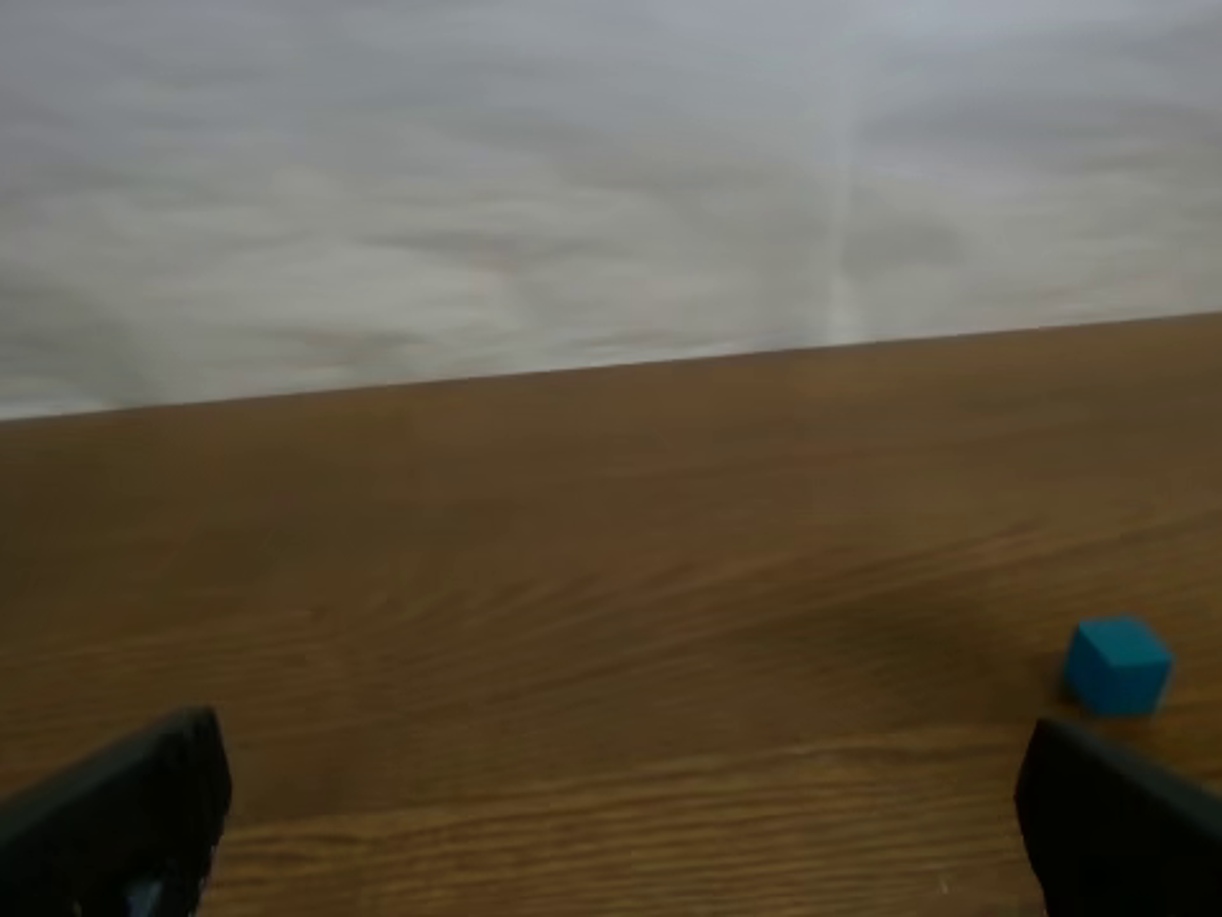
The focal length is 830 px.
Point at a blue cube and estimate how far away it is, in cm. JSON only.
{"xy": [1116, 666], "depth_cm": 31.2}
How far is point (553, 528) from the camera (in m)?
0.451
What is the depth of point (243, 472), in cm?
51.7
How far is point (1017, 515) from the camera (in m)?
0.443
